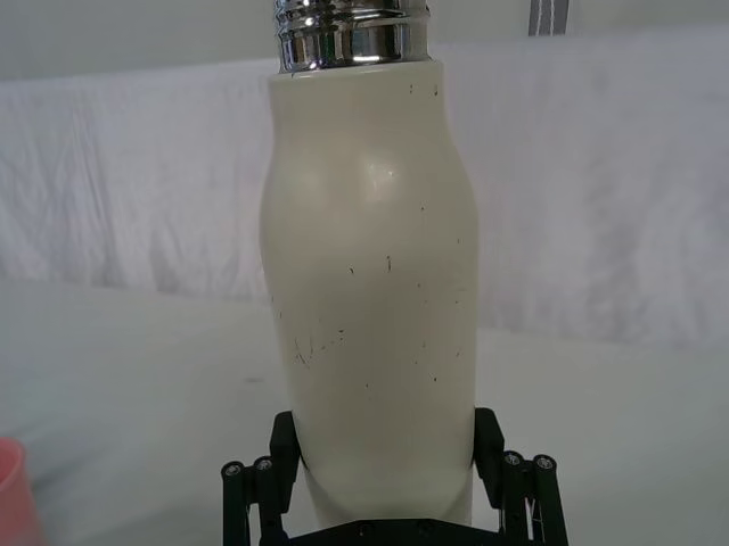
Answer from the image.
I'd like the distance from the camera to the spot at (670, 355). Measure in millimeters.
About 453 millimeters from the camera.
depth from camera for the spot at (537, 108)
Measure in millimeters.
Close to 485 millimeters.
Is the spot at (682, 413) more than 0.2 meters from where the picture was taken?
yep
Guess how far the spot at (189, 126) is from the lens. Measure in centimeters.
Somewhere near 62.2 centimeters.
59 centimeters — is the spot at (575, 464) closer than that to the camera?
yep
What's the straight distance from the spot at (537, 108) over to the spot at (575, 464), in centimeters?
I get 36.1 centimeters.
